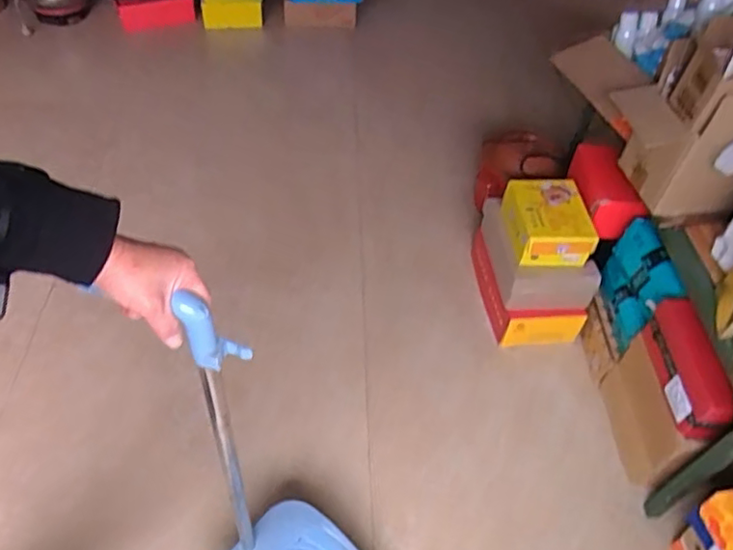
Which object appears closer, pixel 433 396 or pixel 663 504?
pixel 663 504

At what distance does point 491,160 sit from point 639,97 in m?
0.49

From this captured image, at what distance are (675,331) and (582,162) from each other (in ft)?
1.58

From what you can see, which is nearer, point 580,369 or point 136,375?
point 136,375

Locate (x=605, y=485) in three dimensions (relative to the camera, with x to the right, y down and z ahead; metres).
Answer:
(0.487, 0.431, 1.240)

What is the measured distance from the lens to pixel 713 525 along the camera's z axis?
94.9 centimetres

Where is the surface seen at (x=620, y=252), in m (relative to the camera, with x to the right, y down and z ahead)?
(0.546, -0.049, 1.308)

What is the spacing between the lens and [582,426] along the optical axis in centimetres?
132.5

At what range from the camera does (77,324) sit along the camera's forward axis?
1.30 meters

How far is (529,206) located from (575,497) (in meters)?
0.62

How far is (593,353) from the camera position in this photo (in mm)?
1390

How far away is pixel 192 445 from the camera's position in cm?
119.1

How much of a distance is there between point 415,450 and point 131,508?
1.950 feet

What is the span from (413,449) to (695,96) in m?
0.87

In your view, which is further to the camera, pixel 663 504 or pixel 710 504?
pixel 663 504

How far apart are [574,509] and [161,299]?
105.3cm

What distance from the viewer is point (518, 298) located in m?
1.34

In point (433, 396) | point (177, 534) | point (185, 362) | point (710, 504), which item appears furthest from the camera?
point (433, 396)

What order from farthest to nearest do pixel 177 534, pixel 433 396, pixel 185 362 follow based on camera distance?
pixel 433 396 > pixel 185 362 > pixel 177 534

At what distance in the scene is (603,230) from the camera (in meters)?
1.33

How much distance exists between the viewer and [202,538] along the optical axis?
1103 mm

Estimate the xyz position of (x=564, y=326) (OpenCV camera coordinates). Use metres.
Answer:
(0.461, 0.120, 1.408)

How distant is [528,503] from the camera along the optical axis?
1.23 metres
